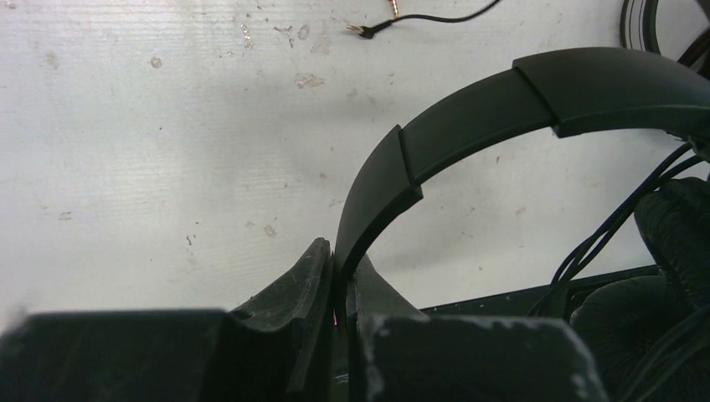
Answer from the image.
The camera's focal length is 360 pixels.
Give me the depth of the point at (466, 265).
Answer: 37.2 cm.
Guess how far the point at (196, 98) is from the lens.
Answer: 25.0 cm.
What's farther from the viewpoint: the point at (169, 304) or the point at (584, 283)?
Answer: The point at (584, 283).
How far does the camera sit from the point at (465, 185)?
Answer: 33.6 cm.
